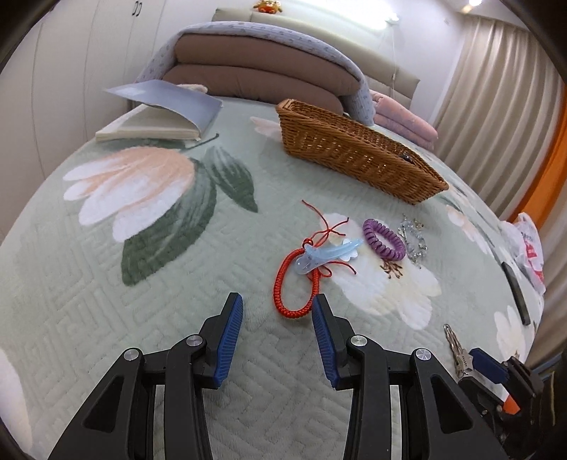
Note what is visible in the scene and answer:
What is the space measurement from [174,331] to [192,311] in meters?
0.017

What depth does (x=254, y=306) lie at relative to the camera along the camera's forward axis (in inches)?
4.97

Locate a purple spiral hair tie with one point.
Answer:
(384, 239)

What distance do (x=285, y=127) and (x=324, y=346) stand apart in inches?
10.24

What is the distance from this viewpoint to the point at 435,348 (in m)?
0.131

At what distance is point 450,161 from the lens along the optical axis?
1.554 m

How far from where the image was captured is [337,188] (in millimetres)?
261

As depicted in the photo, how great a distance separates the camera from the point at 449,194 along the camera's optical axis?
50.2cm

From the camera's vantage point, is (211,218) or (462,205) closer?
(211,218)

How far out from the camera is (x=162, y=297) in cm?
11.2

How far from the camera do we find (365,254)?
185 millimetres

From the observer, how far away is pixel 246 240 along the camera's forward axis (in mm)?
162

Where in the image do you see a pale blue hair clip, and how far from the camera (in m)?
[326, 253], 0.161 m

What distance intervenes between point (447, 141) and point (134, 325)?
100.78 inches

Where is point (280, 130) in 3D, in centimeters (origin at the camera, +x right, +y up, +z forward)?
(0.2, 21.4, 38.0)

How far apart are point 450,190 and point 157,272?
0.810 metres

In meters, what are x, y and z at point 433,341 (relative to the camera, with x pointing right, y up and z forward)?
(0.129, -0.084, 0.135)

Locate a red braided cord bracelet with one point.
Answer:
(280,283)

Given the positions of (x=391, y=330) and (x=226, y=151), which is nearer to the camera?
(x=391, y=330)

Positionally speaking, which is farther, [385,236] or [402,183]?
[402,183]

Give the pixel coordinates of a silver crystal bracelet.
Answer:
[413,239]
